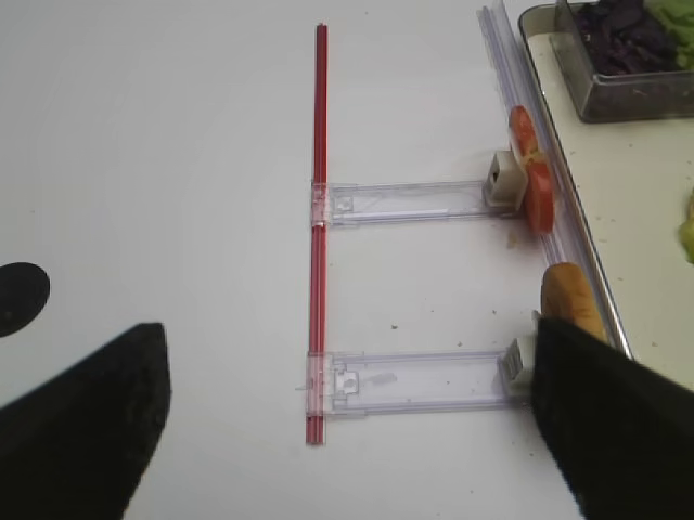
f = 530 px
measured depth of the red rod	356 mm.
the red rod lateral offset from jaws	Left 20 mm.
